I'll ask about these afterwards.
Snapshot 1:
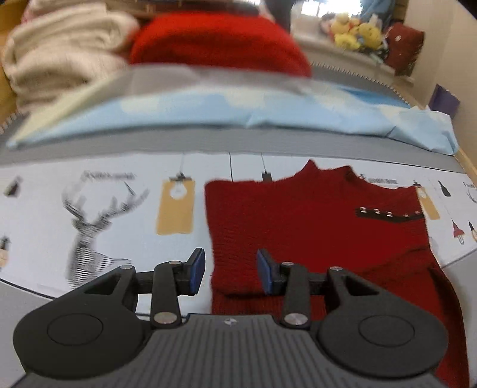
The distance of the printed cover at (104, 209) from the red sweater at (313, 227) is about 360 millimeters.
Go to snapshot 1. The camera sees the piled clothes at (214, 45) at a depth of 511 millimeters.
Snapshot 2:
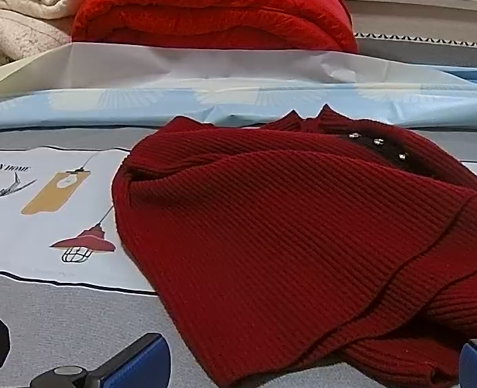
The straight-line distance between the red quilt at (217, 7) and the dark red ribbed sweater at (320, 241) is 645 millimeters.
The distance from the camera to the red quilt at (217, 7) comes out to 947 millimeters.
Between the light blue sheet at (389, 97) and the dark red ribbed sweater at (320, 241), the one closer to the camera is the dark red ribbed sweater.
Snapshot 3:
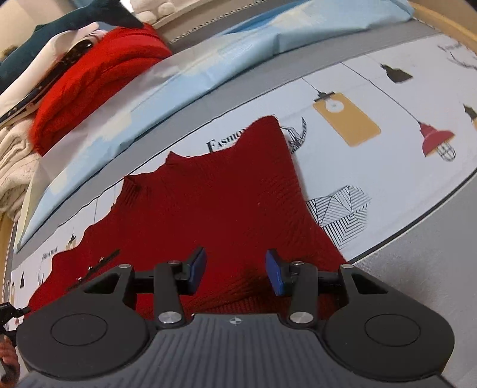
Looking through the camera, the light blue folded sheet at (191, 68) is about 537 millimeters away.
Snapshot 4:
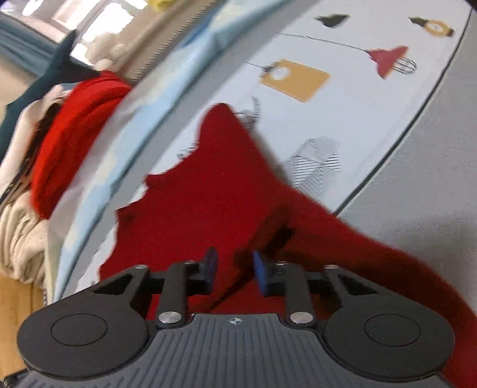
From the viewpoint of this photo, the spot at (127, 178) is 510 millimeters away.
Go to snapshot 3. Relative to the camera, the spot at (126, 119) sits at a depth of 558 millimeters.
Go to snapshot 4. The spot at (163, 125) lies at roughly 487 millimeters from the camera.
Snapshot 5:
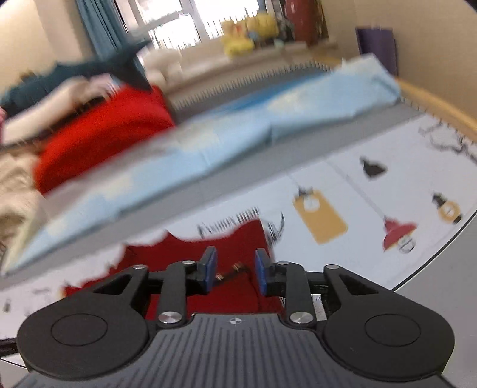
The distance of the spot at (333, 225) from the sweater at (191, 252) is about 249 millimeters.
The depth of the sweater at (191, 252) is 381 millimeters.
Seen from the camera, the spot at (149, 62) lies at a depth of 957 millimeters.
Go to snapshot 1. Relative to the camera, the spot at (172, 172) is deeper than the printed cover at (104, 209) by 68 millimeters.
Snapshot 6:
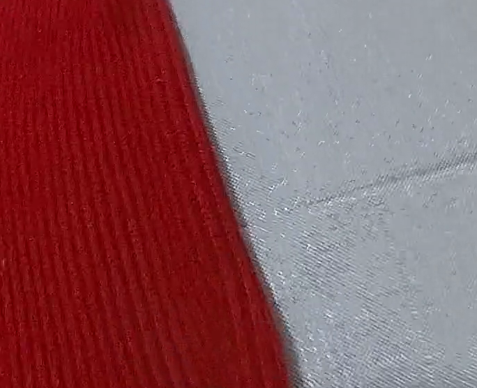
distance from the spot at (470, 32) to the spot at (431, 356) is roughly 142 millimeters
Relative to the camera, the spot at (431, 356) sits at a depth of 153 millimeters.
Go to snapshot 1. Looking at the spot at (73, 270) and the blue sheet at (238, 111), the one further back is the blue sheet at (238, 111).
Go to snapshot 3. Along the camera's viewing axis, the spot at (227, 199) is 279 millimeters out.
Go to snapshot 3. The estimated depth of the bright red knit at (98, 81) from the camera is 491 millimeters.
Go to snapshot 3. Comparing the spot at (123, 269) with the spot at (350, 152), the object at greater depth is the spot at (350, 152).
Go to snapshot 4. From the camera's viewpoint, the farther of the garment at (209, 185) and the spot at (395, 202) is the garment at (209, 185).
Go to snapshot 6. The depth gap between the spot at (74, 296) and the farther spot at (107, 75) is 43 millimeters.
